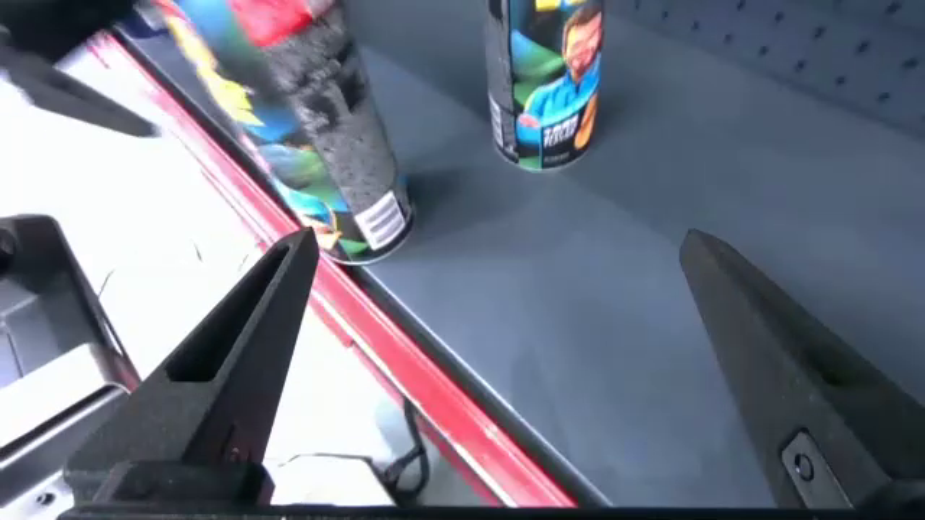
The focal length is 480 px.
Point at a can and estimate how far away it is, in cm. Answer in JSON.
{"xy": [544, 33], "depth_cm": 23.0}
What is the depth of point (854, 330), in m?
0.23
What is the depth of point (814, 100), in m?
0.30
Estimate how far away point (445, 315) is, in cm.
25.4
